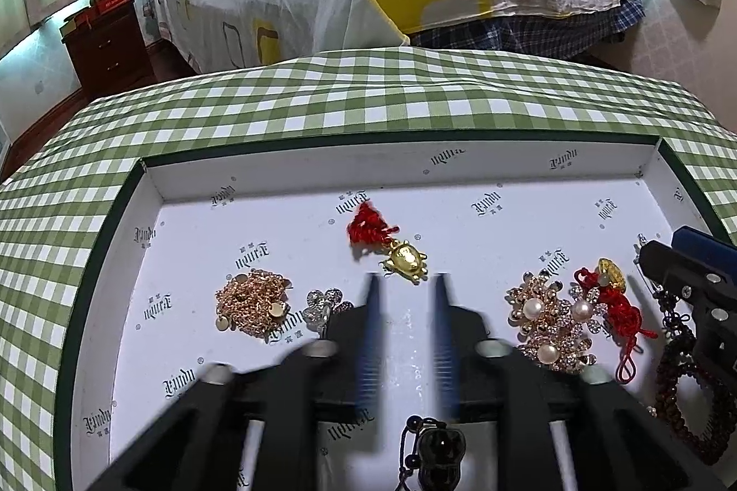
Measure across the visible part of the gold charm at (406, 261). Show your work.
Real size: about 1.9 cm
Edges: (388, 253), (427, 271)
Apparent size = sqrt((427 - 388)^2 + (271 - 253)^2) = 43 px
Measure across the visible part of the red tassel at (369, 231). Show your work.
Real size: about 2.0 cm
Edges: (354, 217), (386, 246)
Apparent size = sqrt((386 - 354)^2 + (246 - 217)^2) = 43 px
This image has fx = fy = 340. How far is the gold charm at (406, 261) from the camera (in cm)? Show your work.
Depth = focal length * real size / apparent size = 340 * 1.9 / 43 = 15.0 cm
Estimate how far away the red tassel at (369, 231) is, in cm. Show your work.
Depth = focal length * real size / apparent size = 340 * 2.0 / 43 = 15.8 cm
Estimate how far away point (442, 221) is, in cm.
17.1
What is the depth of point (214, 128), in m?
0.223
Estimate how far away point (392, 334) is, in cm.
13.2
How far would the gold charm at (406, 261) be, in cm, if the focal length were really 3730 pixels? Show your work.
Depth = focal length * real size / apparent size = 3730 * 1.9 / 43 = 164.8 cm
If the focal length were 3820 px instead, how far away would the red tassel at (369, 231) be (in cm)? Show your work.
Depth = focal length * real size / apparent size = 3820 * 2.0 / 43 = 177.7 cm
